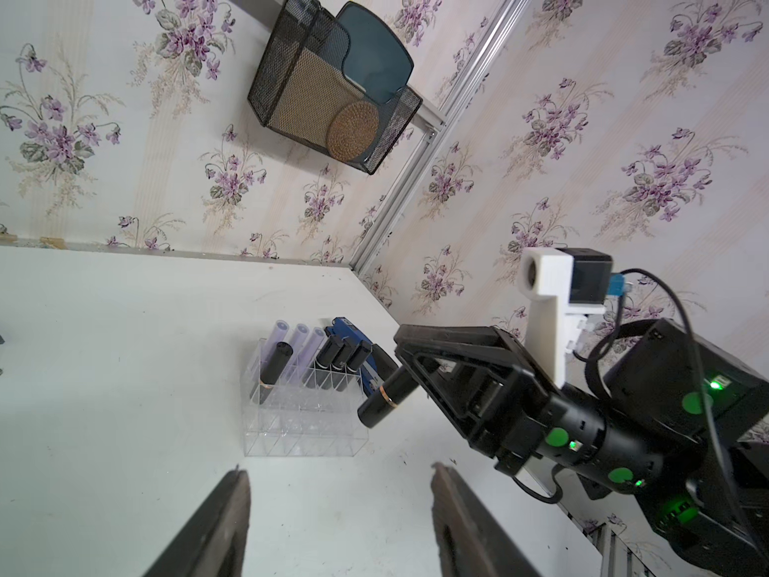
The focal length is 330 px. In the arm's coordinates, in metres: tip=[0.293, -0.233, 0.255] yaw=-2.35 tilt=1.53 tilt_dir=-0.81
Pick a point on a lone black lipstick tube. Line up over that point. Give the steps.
Lone black lipstick tube: at (275, 364)
Going straight down, the gripper lands: below the picture
Gap right in the picture ≈ 0.013 m
Gap up in the picture ≈ 0.225 m
Picture right, in the arm's axes = (cos(yaw), sin(yaw)) = (cos(-2.35), sin(-2.35)) = (-0.703, -0.711)
Picture up, in the arm's axes = (-sin(yaw), cos(yaw)) = (0.711, -0.703)
Move = gap right · picture right + gap up · picture up = 0.013 · (-0.703, -0.711) + 0.225 · (0.711, -0.703) = (0.151, -0.167) m
Goal = tip + move = (0.293, -0.233) + (0.151, -0.167) = (0.444, -0.400) m
Length of the move = √(0.151² + (-0.167)²) = 0.225 m
Lined up already (within 0.02 m)? 0.225 ≥ 0.02, so no
